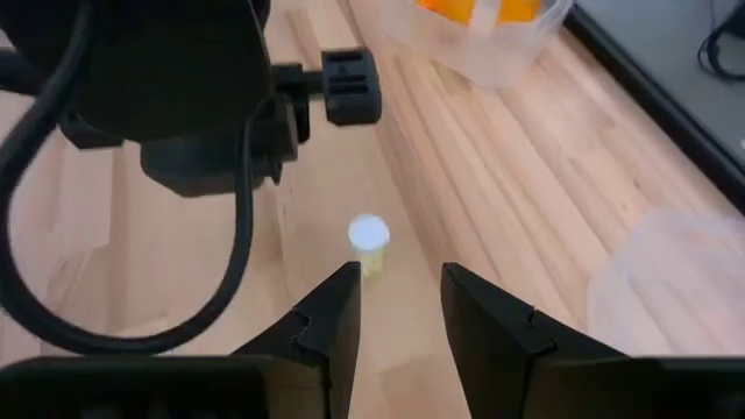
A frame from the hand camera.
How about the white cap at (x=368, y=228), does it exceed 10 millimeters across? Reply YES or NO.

YES.

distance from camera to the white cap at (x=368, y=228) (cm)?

25.3 centimeters.

